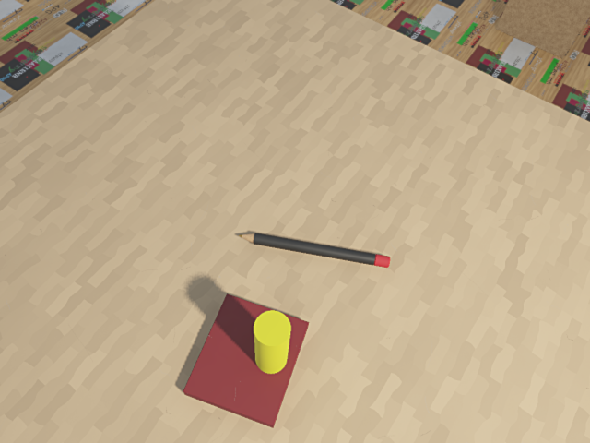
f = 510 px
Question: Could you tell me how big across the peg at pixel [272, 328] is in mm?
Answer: 23

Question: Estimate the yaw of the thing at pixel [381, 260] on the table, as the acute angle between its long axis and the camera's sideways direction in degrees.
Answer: 10

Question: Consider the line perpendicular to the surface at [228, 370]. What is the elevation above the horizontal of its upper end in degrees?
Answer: 90

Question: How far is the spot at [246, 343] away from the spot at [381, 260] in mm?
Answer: 131

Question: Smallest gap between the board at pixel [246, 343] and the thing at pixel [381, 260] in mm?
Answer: 52

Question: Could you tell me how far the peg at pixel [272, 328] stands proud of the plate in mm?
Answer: 64

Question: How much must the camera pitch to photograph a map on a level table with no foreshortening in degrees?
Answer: 31

